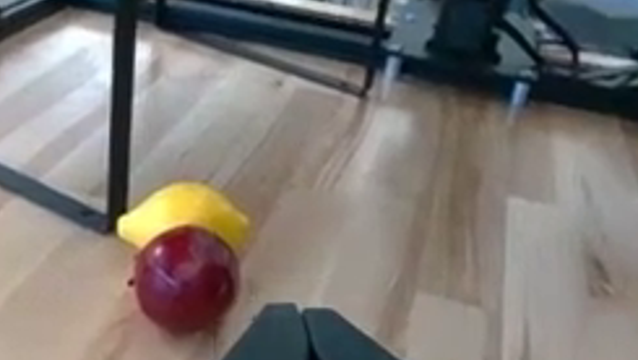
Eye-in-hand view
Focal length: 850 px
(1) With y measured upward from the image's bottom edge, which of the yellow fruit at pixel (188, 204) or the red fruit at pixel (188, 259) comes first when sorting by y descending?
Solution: The yellow fruit
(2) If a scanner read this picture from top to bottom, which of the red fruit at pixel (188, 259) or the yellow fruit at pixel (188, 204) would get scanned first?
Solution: The yellow fruit
